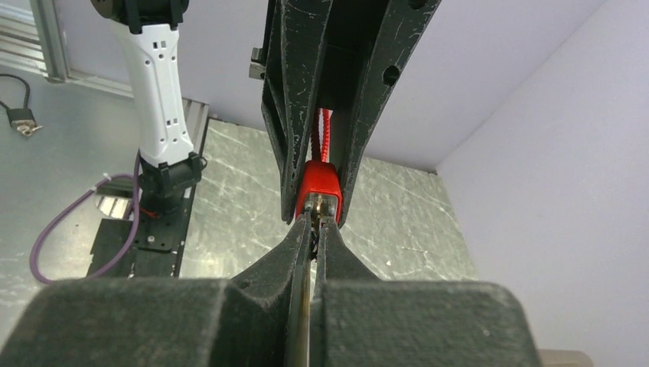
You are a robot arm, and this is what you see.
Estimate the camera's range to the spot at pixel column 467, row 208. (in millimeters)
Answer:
Estimated at 932 mm.
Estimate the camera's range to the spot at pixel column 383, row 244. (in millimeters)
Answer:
Estimated at 786 mm.
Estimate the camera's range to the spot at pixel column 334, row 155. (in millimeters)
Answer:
Estimated at 173 mm.
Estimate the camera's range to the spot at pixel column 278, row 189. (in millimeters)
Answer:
Estimated at 753 mm.
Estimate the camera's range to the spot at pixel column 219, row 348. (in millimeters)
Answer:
Estimated at 33 mm.
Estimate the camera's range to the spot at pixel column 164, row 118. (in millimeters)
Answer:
Estimated at 454 mm.
